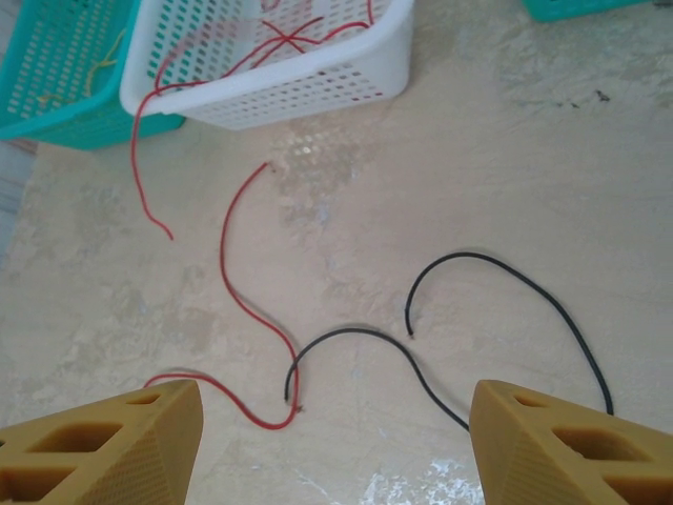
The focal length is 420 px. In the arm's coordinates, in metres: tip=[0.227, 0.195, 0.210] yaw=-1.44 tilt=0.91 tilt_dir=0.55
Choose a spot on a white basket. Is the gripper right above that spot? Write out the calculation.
White basket: pixel (292, 79)
Spot straight below the gripper: (486, 395)
Gap right in the image ≈ -0.081 m
Gap up in the image ≈ 0.194 m
Image right, in the arm's axes = (cos(yaw), sin(yaw)) = (cos(-1.44), sin(-1.44)) = (0.130, -0.991)
Image up, in the arm's axes = (-sin(yaw), cos(yaw)) = (0.991, 0.130)
Move = gap right × image right + gap up × image up = -0.081 × (0.130, -0.991) + 0.194 × (0.991, 0.130) = (0.182, 0.105) m
New position = tip + move = (0.227, 0.195) + (0.182, 0.105) = (0.409, 0.300) m
Length of the move = √(0.182² + 0.105²) = 0.210 m
Lined up (within 0.02 m)? 0.210 ≥ 0.02, so no
